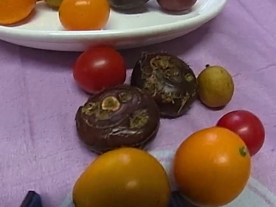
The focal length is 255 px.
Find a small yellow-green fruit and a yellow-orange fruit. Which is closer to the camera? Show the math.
Small yellow-green fruit: pixel (215, 86), depth: about 14.1 cm
Yellow-orange fruit: pixel (121, 188), depth: about 9.5 cm
Compare the depths: 9.5 < 14.1
Closer: yellow-orange fruit
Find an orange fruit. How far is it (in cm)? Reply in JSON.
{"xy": [212, 167], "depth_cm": 9.7}
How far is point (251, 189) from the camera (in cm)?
12.4
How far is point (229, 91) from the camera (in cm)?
14.2
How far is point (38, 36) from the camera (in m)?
0.14
